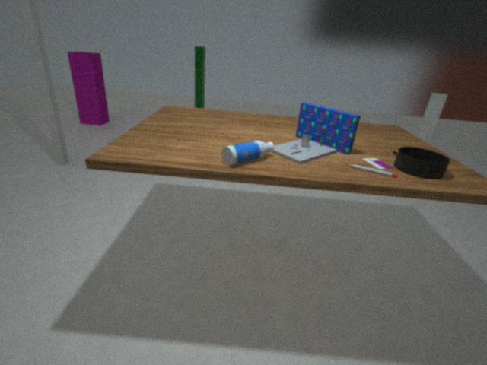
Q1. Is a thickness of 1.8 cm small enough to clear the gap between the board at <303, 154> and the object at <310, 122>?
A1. no

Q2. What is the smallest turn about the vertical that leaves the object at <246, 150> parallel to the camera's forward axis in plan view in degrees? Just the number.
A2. 48

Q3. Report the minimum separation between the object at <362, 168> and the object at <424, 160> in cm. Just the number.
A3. 5.6

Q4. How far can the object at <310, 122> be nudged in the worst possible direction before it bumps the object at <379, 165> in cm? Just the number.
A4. 4.9

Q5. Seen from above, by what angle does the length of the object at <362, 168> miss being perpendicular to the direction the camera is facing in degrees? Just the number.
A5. 26

